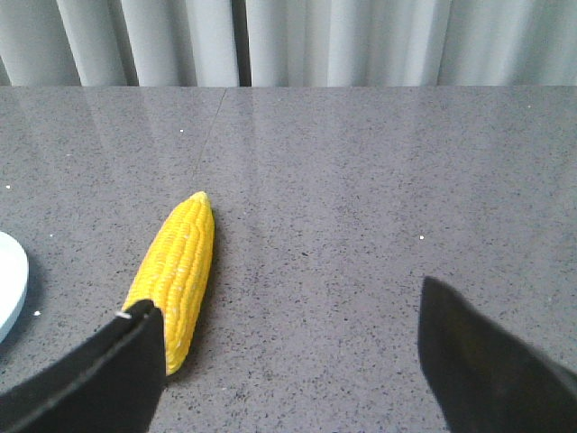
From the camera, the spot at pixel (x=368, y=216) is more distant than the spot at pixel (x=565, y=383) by 34.6 centimetres.
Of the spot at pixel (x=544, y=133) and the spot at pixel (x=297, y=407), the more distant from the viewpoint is the spot at pixel (x=544, y=133).
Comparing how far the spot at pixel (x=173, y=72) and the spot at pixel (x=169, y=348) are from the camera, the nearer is the spot at pixel (x=169, y=348).
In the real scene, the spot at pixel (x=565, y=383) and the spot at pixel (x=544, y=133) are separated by 54.4 centimetres, point to point.
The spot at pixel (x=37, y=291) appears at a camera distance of 35.0 centimetres.
